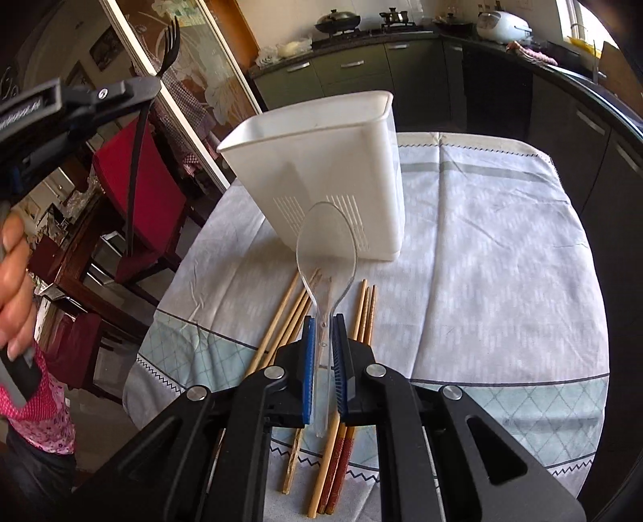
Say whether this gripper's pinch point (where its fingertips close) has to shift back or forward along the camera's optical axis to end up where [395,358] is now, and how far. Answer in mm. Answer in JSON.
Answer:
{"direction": "forward", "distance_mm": 73}

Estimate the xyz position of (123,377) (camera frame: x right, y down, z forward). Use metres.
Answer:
(-1.417, 0.810, 1.229)

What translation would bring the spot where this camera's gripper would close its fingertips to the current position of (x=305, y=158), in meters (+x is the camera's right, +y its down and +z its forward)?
(-0.011, -0.114, 0.038)

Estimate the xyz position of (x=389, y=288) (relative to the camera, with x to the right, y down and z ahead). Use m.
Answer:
(0.071, 0.023, 0.243)

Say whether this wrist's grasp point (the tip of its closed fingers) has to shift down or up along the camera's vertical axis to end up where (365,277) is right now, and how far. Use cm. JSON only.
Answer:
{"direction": "up", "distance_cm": 2.3}

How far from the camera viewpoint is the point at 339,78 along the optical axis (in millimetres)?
1279

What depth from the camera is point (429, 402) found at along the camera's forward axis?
0.068 m

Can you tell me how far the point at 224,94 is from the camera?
100.5 cm

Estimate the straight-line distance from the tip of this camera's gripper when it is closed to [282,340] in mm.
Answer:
127

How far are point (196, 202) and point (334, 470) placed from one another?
241.2cm

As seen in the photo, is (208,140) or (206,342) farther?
(208,140)

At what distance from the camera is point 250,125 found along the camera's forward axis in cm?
21.1

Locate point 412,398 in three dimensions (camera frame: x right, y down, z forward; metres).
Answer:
(0.029, 0.041, 0.064)

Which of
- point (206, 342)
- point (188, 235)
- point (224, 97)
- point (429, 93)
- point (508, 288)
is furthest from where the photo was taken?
point (188, 235)

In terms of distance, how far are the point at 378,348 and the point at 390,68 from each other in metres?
1.708

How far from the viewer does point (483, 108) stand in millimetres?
908

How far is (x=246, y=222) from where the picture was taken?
0.380 m

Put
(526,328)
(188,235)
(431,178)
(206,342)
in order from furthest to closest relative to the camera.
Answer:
(188,235) → (431,178) → (206,342) → (526,328)

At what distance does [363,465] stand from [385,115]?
0.262 meters

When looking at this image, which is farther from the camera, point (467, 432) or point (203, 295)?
point (203, 295)

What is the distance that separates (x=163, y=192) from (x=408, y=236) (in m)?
1.198

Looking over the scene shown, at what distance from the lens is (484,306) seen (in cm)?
19.6

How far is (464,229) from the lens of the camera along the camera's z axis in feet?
0.810

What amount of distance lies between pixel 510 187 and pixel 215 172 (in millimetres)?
968

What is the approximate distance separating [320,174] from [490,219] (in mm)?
213

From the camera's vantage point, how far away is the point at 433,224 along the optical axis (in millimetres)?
265

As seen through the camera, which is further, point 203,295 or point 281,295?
point 203,295
